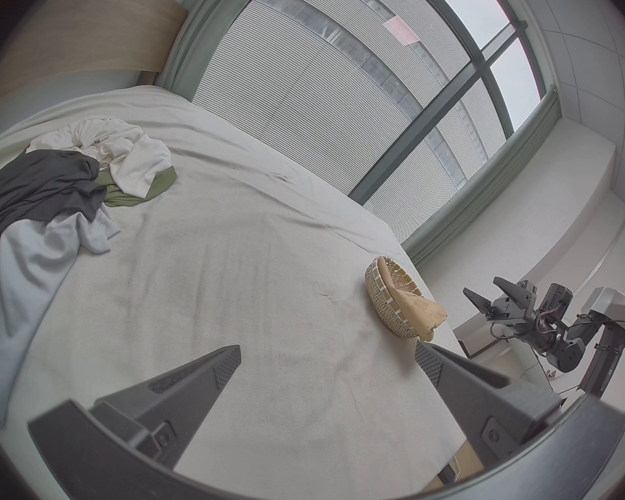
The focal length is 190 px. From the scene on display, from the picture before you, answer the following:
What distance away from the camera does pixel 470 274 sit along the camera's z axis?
1.404 meters

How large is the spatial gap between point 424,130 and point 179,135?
56.14 inches

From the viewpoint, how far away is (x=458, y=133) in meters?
1.082

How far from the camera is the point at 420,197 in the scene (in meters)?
1.430

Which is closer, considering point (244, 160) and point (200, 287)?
point (200, 287)

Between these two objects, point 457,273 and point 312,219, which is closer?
point 312,219

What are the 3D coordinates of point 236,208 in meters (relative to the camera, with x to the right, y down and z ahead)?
(-0.181, -0.100, 0.427)

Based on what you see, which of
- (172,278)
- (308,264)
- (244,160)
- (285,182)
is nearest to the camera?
(172,278)

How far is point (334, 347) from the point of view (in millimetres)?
317

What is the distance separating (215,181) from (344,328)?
472mm

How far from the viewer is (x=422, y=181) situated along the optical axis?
1338 mm

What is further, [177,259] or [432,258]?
[432,258]

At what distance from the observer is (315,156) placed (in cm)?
121.3

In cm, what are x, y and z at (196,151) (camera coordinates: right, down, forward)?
(-34.8, -29.3, 47.0)

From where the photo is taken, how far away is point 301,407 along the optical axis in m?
0.208

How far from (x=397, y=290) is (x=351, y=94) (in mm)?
1245

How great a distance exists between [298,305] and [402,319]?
24.8cm

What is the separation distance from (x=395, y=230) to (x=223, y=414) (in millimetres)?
1738

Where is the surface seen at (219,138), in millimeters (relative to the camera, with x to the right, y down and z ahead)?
(-370, -440, 638)

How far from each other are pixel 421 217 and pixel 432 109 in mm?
927

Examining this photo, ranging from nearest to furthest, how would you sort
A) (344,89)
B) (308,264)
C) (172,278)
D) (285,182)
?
(172,278), (308,264), (285,182), (344,89)

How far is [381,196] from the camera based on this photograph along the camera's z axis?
4.585ft

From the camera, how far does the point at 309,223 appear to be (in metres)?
0.599
